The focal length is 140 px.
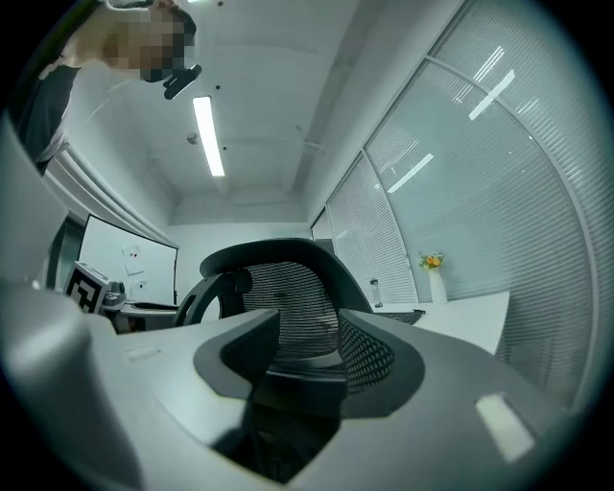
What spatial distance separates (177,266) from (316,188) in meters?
3.064

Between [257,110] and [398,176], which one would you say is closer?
[398,176]

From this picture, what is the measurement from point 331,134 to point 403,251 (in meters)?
2.020

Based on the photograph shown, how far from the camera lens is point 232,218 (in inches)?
111.41

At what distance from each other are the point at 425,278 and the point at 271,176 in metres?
3.137

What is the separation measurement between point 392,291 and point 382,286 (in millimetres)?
125

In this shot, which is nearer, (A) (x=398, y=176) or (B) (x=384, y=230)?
(A) (x=398, y=176)

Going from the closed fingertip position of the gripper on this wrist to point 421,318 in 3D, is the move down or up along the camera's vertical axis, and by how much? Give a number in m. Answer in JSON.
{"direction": "down", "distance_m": 0.346}

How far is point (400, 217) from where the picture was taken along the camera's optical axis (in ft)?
3.371

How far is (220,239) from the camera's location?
102.68 inches

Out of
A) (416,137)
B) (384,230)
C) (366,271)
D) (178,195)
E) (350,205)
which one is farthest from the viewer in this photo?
(178,195)

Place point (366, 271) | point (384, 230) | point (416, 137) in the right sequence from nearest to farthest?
point (416, 137) < point (384, 230) < point (366, 271)

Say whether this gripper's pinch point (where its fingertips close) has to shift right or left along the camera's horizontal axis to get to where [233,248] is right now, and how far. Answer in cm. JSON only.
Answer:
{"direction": "left", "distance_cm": 8.5}

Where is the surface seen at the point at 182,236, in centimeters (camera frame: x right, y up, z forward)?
(-253.2, 8.7, 241.1)

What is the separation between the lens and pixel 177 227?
243.0 centimetres

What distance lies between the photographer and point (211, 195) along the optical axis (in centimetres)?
287.8

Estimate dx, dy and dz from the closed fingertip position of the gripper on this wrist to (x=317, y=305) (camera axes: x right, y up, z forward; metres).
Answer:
(0.020, -0.032, 0.074)

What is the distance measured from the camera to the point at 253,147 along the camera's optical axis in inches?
86.47

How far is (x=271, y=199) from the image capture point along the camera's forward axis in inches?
126.75

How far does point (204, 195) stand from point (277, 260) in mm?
3687

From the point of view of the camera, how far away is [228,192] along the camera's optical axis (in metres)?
2.952

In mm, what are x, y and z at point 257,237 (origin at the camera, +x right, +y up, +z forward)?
(-1002, 67, 2825)

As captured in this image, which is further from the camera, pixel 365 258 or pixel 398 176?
pixel 365 258

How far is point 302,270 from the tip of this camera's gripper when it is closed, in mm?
76

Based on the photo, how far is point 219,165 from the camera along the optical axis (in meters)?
1.733

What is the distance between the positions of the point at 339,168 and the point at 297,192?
1770 millimetres

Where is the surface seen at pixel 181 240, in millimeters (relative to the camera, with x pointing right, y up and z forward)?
(-2526, 8, 2379)
